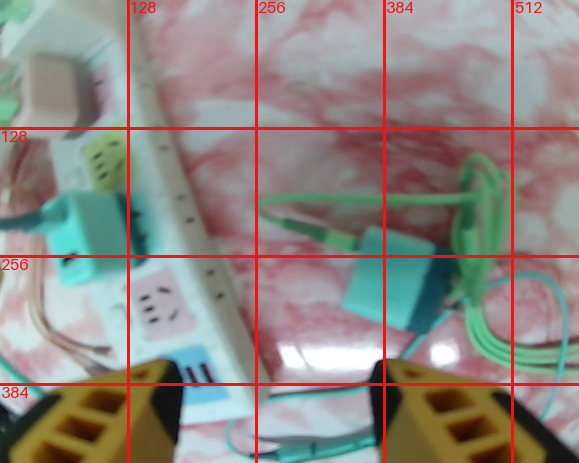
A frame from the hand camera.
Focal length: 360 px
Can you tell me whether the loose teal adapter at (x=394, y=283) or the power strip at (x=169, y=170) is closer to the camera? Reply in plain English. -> Between the power strip at (x=169, y=170) and the loose teal adapter at (x=394, y=283), the nearer to the camera turns out to be the loose teal adapter.
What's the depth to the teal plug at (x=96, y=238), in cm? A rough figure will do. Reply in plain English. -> The teal plug at (x=96, y=238) has a depth from the camera of 14 cm.
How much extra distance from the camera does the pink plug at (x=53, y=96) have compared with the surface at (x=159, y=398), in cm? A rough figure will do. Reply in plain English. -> Relative to the surface at (x=159, y=398), the pink plug at (x=53, y=96) is further back by 7 cm.
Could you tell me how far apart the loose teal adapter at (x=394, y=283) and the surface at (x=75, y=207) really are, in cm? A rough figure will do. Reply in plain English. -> Measured point to point, the loose teal adapter at (x=394, y=283) and the surface at (x=75, y=207) are 14 cm apart.
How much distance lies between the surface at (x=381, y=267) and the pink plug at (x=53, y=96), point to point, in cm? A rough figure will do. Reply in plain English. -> The estimated distance from the pink plug at (x=53, y=96) to the surface at (x=381, y=267) is 18 cm.
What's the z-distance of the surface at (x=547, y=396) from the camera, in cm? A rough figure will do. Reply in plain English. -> From where the picture was taken, the surface at (x=547, y=396) is about 16 cm away.
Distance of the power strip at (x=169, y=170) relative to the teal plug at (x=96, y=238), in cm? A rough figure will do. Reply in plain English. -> distance from the teal plug at (x=96, y=238) to the power strip at (x=169, y=170) is roughly 6 cm
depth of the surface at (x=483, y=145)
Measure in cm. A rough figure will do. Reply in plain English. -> Judging by eye, the surface at (x=483, y=145) is 16 cm from the camera.
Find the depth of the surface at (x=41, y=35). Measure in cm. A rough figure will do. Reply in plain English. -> The z-distance from the camera to the surface at (x=41, y=35) is 13 cm.
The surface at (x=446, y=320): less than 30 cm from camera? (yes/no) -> Yes
